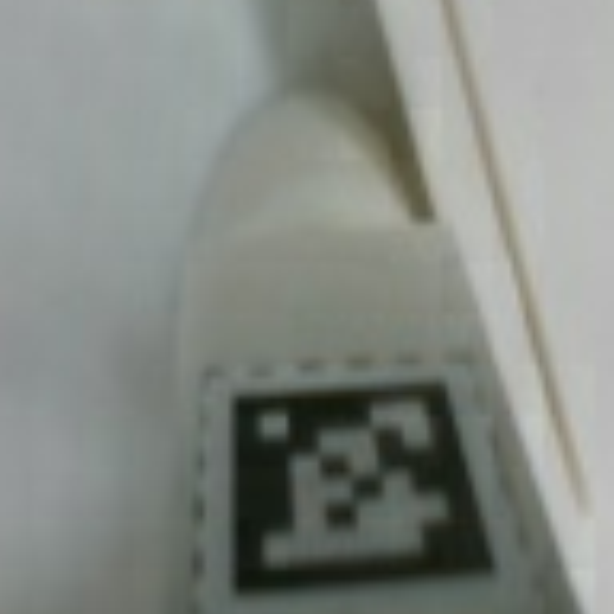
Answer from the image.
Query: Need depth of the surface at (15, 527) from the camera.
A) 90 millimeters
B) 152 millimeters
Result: B) 152 millimeters
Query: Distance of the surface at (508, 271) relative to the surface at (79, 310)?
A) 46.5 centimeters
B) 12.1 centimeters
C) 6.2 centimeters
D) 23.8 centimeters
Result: C) 6.2 centimeters
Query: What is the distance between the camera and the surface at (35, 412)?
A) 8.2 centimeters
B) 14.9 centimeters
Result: B) 14.9 centimeters
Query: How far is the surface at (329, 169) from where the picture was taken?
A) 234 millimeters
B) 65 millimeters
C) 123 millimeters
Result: C) 123 millimeters
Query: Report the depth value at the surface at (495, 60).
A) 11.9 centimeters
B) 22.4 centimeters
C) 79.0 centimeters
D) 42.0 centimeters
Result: A) 11.9 centimeters
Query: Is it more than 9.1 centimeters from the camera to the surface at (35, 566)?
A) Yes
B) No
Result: A) Yes
